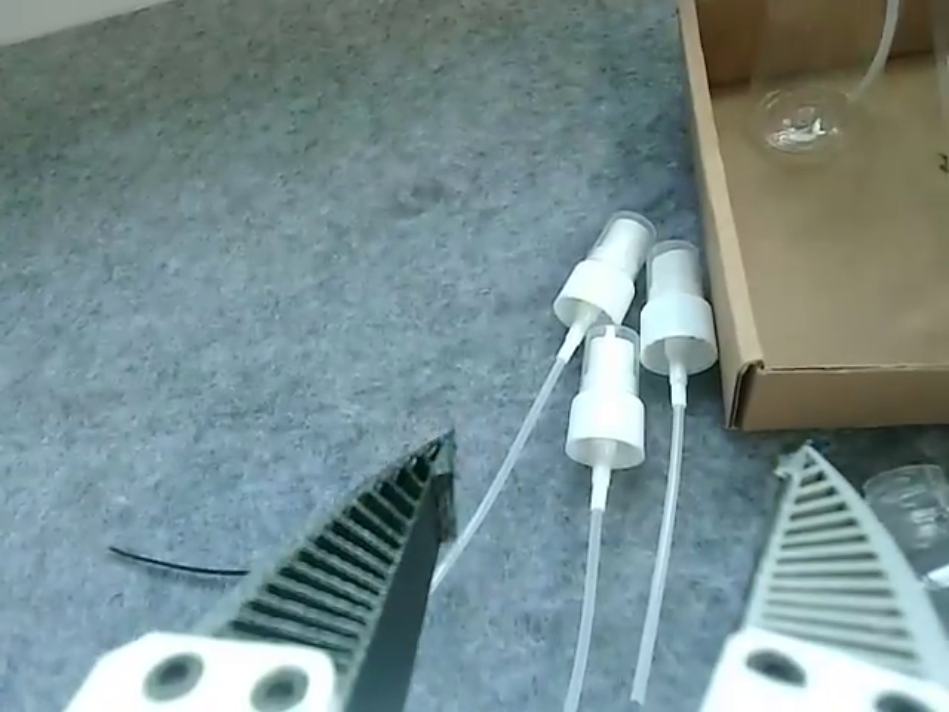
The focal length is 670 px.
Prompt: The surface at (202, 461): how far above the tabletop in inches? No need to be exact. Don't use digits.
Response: Zero inches.

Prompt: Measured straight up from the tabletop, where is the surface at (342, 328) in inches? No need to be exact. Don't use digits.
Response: Zero inches.

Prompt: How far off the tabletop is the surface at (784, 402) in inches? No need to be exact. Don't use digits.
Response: One inch.

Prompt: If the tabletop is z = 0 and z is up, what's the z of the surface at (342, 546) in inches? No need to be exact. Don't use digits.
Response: Four inches.

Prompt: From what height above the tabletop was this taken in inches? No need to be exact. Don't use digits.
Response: Eight inches.

